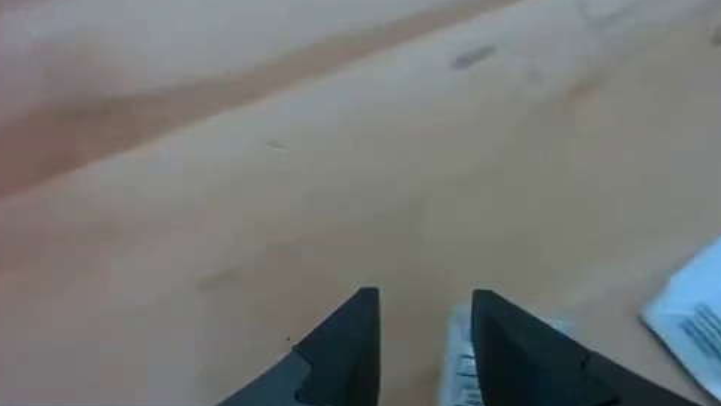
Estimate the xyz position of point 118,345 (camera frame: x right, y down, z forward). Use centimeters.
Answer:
(-6.3, 3.7, 12.7)

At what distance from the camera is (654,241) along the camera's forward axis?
12.5cm

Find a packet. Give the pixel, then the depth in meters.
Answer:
(463, 405), 0.117 meters

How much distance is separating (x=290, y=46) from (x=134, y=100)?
4.8 cm

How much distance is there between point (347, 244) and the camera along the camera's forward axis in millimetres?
131

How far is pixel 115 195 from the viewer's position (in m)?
0.139

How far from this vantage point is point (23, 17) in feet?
0.511

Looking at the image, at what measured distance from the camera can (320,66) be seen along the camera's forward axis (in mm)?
146

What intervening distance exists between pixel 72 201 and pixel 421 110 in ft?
0.333

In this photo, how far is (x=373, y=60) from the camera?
14.5 cm

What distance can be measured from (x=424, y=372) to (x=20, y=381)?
0.344 ft

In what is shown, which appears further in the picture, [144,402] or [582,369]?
[144,402]

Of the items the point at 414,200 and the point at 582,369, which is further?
the point at 414,200

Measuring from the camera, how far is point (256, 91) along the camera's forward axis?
0.144 m

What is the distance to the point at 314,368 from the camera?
67 millimetres

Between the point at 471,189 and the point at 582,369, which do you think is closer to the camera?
the point at 582,369

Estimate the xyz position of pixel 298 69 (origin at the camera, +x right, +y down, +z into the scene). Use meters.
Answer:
(-0.018, -0.039, 0.146)

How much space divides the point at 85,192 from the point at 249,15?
0.230 feet
